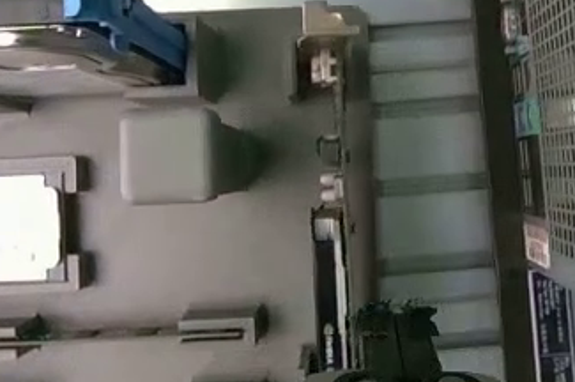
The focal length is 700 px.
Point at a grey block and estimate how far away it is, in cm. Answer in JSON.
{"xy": [179, 158], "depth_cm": 20.8}
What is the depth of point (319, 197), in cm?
34.6
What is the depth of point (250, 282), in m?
0.343
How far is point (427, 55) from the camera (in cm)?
35.6
